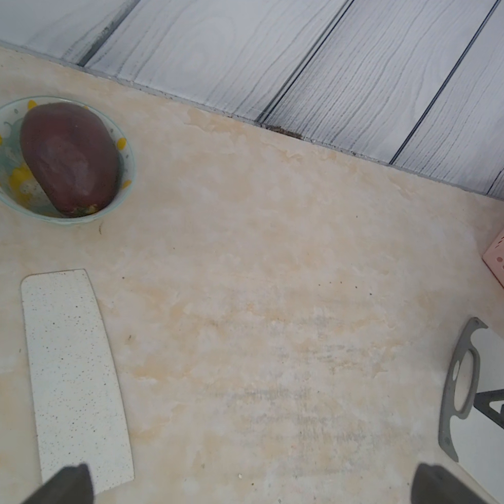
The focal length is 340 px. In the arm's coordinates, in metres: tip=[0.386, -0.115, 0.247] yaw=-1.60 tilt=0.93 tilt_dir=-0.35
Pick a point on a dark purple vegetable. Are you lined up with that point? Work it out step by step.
Dark purple vegetable: at (71, 155)
Where the gripper would land if lowered vertically: (134, 441)
Offset right in the picture ≈ -0.080 m
Offset up in the picture ≈ 0.197 m
Picture right, in the arm's axes = (cos(yaw), sin(yaw)) = (cos(-1.60), sin(-1.60)) = (-0.029, -1.000)
Picture up, in the arm's axes = (-sin(yaw), cos(yaw)) = (1.000, -0.029)
Move = offset right · picture right + offset up · picture up = -0.080 · (-0.029, -1.000) + 0.197 · (1.000, -0.029) = (0.199, 0.074) m
New position = tip + move = (0.386, -0.115) + (0.199, 0.074) = (0.585, -0.041) m
Distance to move = √(0.199² + 0.074²) = 0.212 m
Lined up (within 0.02 m)? 0.212 ≥ 0.02, so no
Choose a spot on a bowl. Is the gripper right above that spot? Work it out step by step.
Bowl: at (2, 168)
Where the gripper would land if lowered vertically: (134, 441)
Offset right in the picture ≈ -0.134 m
Offset up in the picture ≈ 0.198 m
Picture right, in the arm's axes = (cos(yaw), sin(yaw)) = (cos(-1.60), sin(-1.60)) = (-0.029, -1.000)
Picture up, in the arm's axes = (-sin(yaw), cos(yaw)) = (1.000, -0.029)
Move = offset right · picture right + offset up · picture up = -0.134 · (-0.029, -1.000) + 0.198 · (1.000, -0.029) = (0.202, 0.128) m
New position = tip + move = (0.386, -0.115) + (0.202, 0.128) = (0.588, 0.013) m
Distance to move = √(0.202² + 0.128²) = 0.239 m
Lined up (within 0.02 m)? 0.239 ≥ 0.02, so no
